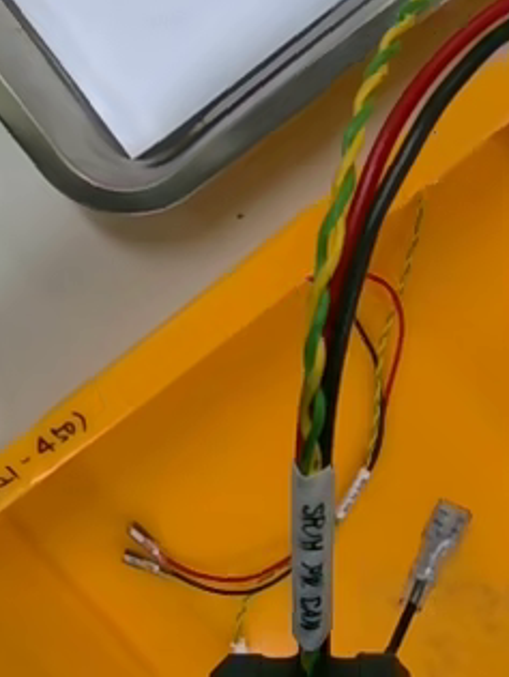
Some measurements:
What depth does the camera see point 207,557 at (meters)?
Around 0.368 m.
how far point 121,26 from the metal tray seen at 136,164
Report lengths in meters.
Around 0.051 m.
